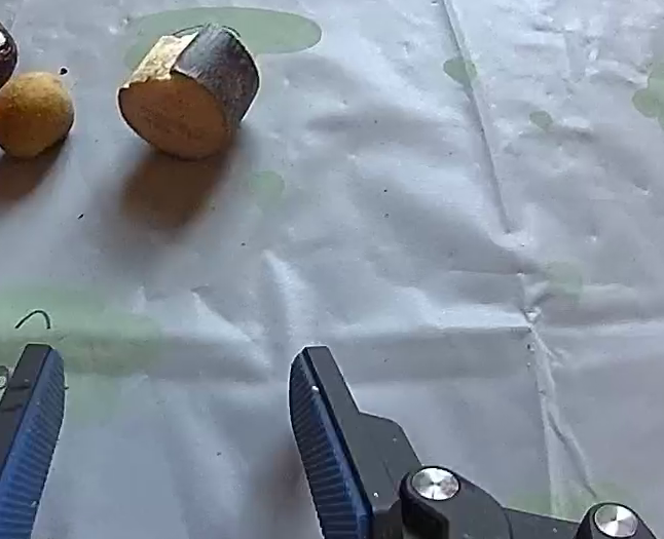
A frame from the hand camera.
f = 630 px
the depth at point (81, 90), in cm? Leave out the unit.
19.3

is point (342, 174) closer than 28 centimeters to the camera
yes

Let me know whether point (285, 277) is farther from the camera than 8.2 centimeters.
yes

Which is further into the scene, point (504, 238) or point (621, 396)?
point (504, 238)

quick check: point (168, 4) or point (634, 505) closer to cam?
point (634, 505)

